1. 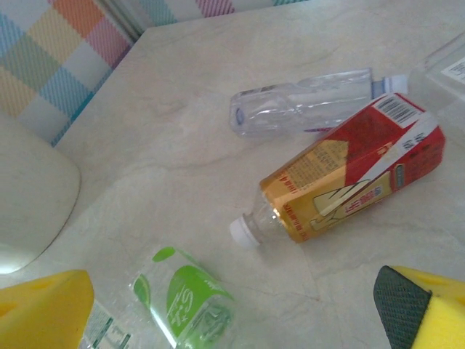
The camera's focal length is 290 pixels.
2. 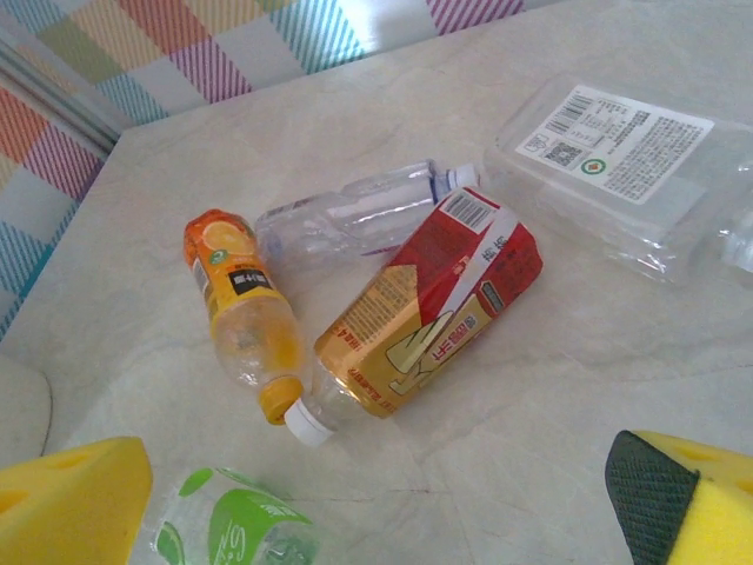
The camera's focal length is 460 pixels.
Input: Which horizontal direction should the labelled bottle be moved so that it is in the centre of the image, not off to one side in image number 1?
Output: left
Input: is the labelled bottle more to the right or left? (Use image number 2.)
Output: left
